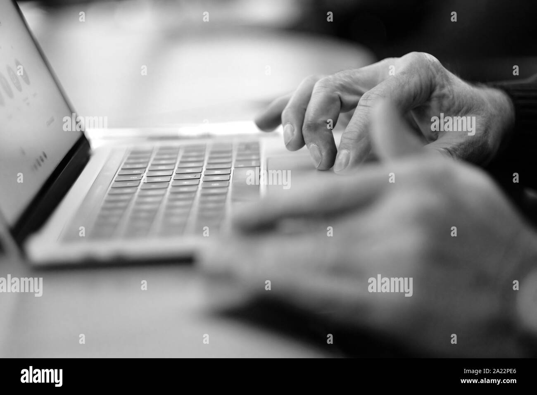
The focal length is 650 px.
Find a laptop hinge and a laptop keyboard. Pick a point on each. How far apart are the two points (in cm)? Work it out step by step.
Laptop hinge: pixel (52, 191), depth ≈ 50.6 cm
Laptop keyboard: pixel (174, 189), depth ≈ 52.6 cm
Difference across the image ≈ 9.3 cm
Depth difference = 52.6 − 50.6 = 2.0 cm
Total distance = √(difference across the image² + depth difference²) = √(9.3² + 2.0²) = 9.5 cm
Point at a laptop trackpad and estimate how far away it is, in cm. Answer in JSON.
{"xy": [293, 172], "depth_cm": 54.1}
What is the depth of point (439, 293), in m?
0.394
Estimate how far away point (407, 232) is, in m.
0.386
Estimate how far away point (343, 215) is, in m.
0.400
